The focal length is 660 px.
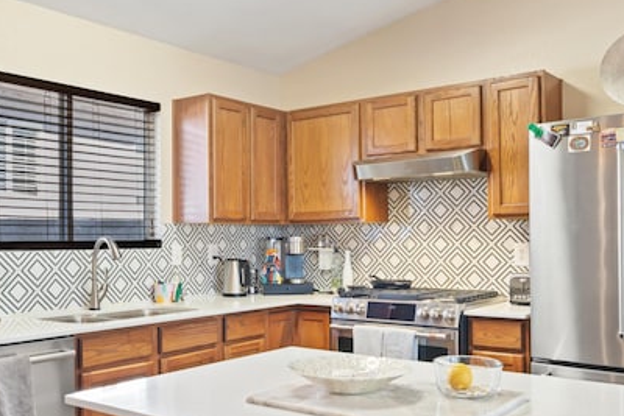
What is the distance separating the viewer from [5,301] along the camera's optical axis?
10.7 feet

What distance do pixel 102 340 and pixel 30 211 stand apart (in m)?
0.97

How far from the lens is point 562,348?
325 cm

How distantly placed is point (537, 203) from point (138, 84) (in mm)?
2450

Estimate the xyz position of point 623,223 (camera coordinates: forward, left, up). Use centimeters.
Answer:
(311, -141, -7)

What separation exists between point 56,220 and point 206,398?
7.55 feet

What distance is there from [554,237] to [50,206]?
8.79 feet

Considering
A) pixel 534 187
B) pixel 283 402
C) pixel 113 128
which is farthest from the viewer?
pixel 113 128

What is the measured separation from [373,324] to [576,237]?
123 cm

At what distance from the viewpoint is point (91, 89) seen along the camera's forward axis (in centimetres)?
383

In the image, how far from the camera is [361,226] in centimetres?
484

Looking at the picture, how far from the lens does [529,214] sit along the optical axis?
3602 millimetres

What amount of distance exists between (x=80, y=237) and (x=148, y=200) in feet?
1.96

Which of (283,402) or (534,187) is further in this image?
(534,187)

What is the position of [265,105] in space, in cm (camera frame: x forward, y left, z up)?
(512, 36, 79)

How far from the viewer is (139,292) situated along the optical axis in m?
4.04

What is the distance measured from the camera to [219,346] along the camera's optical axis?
3.72 m

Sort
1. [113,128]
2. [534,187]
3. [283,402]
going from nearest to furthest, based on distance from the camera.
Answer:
[283,402]
[534,187]
[113,128]

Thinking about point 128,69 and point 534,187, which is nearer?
point 534,187

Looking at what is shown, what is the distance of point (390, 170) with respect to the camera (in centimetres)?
421

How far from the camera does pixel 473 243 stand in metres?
4.31

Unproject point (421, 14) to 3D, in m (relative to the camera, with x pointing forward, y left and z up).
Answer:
(4.56, -0.73, 1.30)
